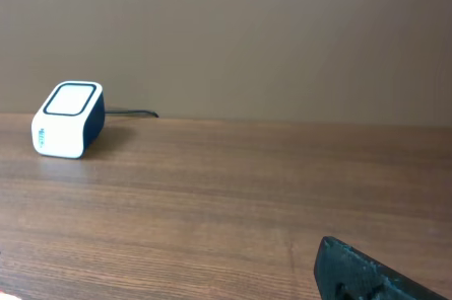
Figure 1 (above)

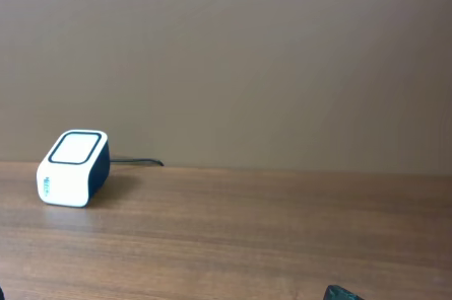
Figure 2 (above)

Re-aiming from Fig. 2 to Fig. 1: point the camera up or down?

Down.

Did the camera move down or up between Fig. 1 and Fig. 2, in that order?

Up.

